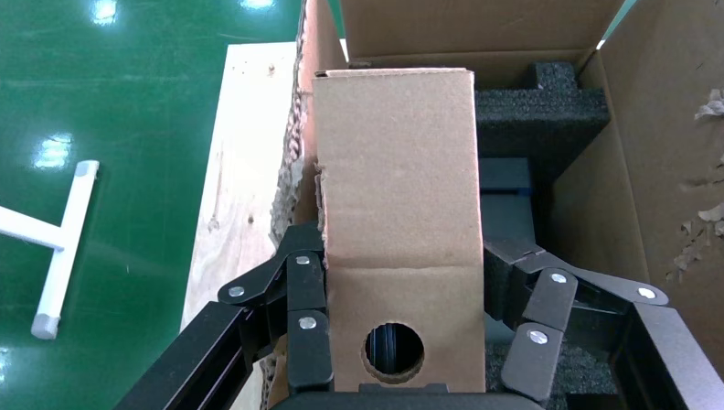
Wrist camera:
Depth of the large box at x=676, y=165 from the viewer? Tell me briefly.
Looks like 30.7 cm.
What's the range from the camera to the black foam at x=541, y=120? Tell me briefly.
Somewhere near 40.4 cm.
Nearer to camera: pixel x=63, y=105, or the white T-shaped stand at x=63, y=249? Tell me briefly.
The closer one is the white T-shaped stand at x=63, y=249.
